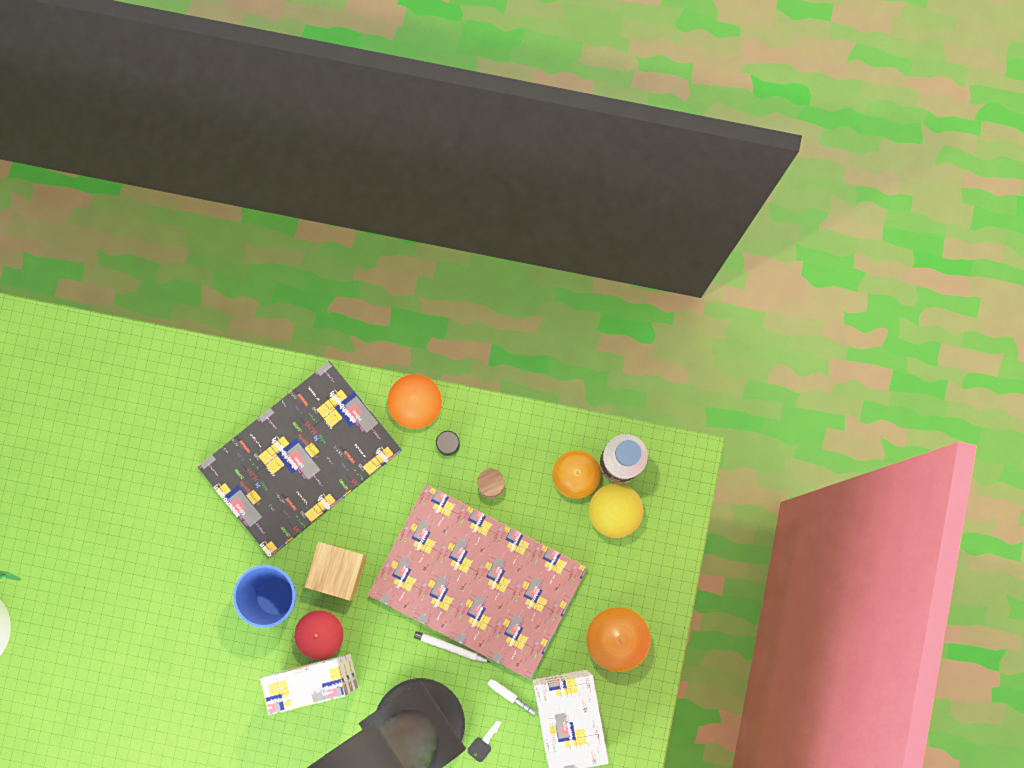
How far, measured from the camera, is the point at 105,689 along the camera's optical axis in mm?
2190

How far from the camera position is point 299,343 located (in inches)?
125.12

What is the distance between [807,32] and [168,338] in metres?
1.52

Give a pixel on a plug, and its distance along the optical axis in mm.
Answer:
(510,696), 2181 mm

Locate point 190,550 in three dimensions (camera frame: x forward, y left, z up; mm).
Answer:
(2210, 398, -206)

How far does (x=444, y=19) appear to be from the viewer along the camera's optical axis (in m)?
3.25

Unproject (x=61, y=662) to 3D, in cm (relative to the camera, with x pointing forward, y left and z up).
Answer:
(219.3, 55.3, -34.2)

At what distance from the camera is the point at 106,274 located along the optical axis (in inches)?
125.62

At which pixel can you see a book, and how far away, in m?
(477, 581), 2.188 m

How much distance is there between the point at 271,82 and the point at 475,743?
0.88m

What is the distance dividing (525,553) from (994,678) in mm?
1276

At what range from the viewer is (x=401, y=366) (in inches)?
124.97

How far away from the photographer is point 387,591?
2.19 meters

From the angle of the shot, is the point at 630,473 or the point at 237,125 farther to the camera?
the point at 237,125

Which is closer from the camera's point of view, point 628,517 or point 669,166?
point 628,517

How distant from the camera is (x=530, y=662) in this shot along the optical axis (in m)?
2.18

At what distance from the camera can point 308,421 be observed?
87.28 inches

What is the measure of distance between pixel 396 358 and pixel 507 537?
102.9 cm

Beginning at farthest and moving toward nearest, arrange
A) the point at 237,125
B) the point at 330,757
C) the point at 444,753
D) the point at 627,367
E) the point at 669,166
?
the point at 627,367 > the point at 237,125 > the point at 669,166 > the point at 444,753 > the point at 330,757
